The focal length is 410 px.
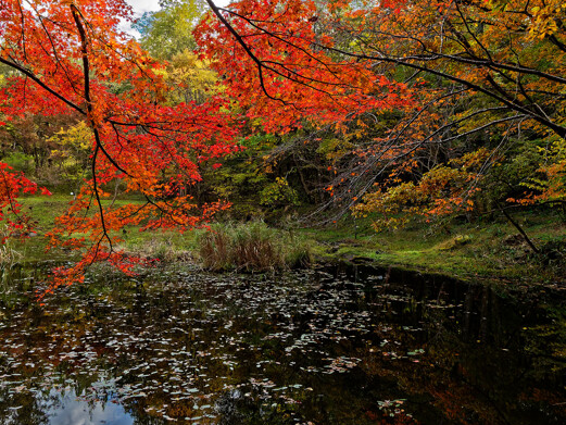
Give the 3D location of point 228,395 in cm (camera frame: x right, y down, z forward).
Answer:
(-70, 203, 514)

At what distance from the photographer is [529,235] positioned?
13830mm

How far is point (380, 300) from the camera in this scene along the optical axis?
30.4 ft

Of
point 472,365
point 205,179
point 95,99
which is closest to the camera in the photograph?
point 95,99

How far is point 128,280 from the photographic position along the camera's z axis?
1060cm

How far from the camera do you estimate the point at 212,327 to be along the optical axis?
7196mm

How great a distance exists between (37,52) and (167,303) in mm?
5824

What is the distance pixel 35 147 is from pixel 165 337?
23307 mm

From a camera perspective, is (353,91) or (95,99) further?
(353,91)

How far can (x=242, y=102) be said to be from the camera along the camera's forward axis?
4.51 meters

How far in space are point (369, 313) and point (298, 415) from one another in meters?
3.75

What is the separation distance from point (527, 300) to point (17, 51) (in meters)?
9.89

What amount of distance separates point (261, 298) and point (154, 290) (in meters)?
2.58

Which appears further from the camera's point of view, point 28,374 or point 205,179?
point 205,179

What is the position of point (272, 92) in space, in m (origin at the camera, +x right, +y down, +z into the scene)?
(-0.15, -1.39, 4.52)

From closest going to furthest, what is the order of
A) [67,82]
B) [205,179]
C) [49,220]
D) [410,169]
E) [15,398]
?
[67,82] → [15,398] → [410,169] → [49,220] → [205,179]

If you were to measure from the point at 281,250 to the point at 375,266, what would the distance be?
284cm

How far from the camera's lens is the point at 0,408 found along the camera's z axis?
456cm

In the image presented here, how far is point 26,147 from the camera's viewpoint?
2618 cm

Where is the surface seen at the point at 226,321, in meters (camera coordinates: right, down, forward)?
(-1.08, 1.80, 7.55)

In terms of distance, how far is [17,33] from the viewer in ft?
12.6

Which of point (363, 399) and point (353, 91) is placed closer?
point (353, 91)

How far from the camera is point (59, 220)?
6163 mm
